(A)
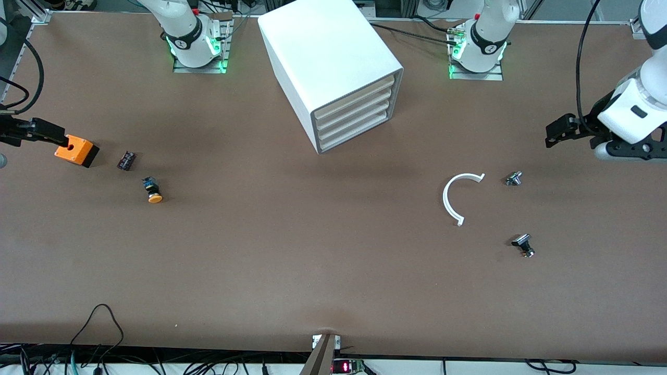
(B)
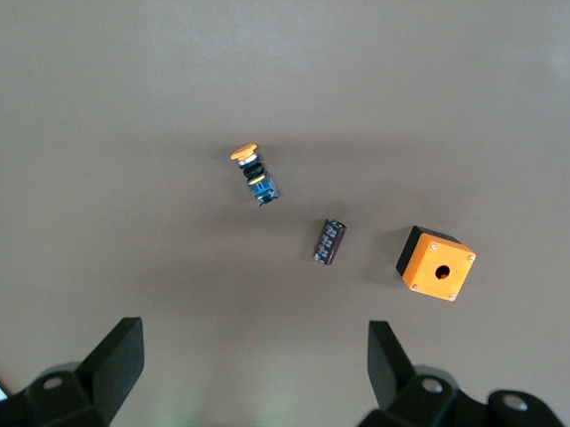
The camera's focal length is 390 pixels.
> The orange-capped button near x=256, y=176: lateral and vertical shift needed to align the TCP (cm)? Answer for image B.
left 2.3 cm, up 3.7 cm
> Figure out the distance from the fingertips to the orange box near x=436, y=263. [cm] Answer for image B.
42.7 cm
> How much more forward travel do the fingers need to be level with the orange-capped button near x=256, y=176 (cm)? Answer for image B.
35.9 cm
